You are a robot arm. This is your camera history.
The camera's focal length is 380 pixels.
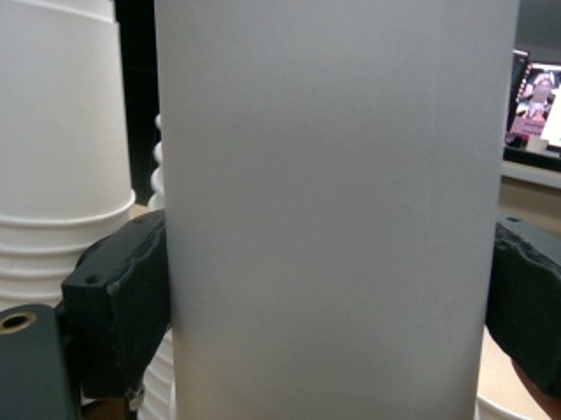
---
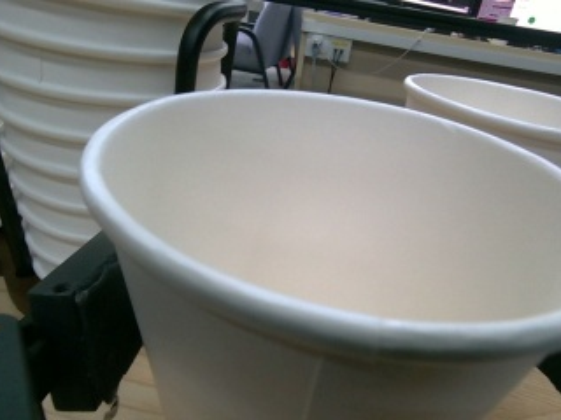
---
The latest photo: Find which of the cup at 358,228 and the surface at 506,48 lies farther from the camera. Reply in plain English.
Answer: Checking the cup at 358,228 against the surface at 506,48, the farther from the camera turns out to be the surface at 506,48.
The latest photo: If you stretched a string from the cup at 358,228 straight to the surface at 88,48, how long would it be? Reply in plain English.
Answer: The actual distance between the cup at 358,228 and the surface at 88,48 is close to 93 millimeters.
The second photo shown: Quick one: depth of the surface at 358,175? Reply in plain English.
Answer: From where the picture was taken, the surface at 358,175 is about 98 millimeters away.
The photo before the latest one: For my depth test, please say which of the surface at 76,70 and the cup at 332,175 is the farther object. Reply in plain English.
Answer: Between the surface at 76,70 and the cup at 332,175, the more distant from the lens is the surface at 76,70.
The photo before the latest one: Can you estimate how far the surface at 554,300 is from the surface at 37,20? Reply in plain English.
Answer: Going straight from the surface at 37,20 to the surface at 554,300 covers 211 millimeters.
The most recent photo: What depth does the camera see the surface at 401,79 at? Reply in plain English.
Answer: The surface at 401,79 lies at roughly 1440 millimeters from the camera.
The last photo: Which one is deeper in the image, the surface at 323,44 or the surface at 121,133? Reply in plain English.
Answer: Between the surface at 121,133 and the surface at 323,44, the more distant from the lens is the surface at 323,44.
